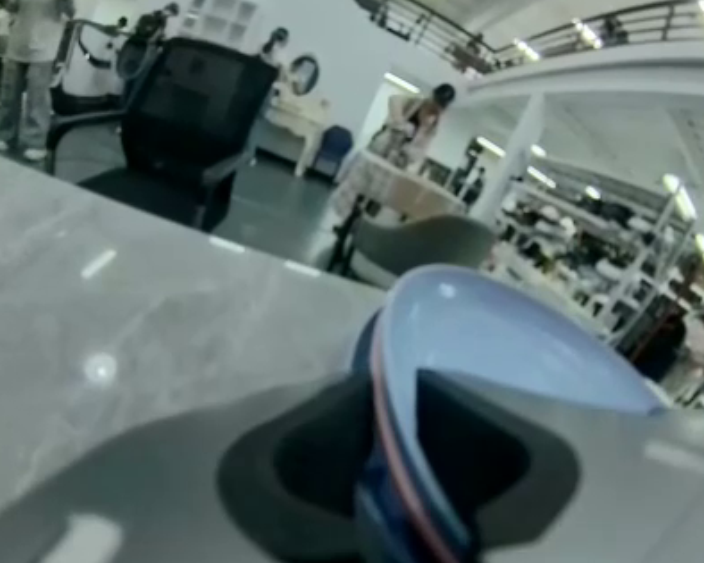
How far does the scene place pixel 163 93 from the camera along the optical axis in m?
0.69

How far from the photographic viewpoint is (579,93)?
1658 mm

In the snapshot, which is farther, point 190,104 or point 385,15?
point 385,15

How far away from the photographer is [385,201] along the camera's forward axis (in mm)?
1390

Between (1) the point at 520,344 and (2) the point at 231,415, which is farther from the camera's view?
(1) the point at 520,344

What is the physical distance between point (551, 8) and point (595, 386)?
6.47 m

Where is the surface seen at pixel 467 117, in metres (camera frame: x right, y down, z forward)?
(2.510, -3.621, 4.862)

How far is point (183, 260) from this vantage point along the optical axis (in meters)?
0.19

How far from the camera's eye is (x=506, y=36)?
4051mm

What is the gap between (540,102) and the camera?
2.18 metres

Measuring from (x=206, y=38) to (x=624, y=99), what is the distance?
452.2cm

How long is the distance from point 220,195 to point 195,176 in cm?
10.9

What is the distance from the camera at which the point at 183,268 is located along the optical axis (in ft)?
0.59

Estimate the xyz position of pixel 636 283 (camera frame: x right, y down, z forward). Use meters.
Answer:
(2.117, 0.109, 1.374)

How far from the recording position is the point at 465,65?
12.414 ft

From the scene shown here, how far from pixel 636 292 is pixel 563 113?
2721 millimetres

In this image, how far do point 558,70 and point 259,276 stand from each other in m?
3.59

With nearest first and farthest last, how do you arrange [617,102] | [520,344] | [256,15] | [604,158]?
[520,344], [617,102], [256,15], [604,158]

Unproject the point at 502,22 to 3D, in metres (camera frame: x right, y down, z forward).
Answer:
(3.208, -5.669, 3.632)

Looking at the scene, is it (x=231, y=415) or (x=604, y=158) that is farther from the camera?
(x=604, y=158)

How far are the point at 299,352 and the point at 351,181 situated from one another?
1.31 meters

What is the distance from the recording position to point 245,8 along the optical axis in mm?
2119

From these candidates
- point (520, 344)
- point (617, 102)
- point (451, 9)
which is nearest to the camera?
point (520, 344)
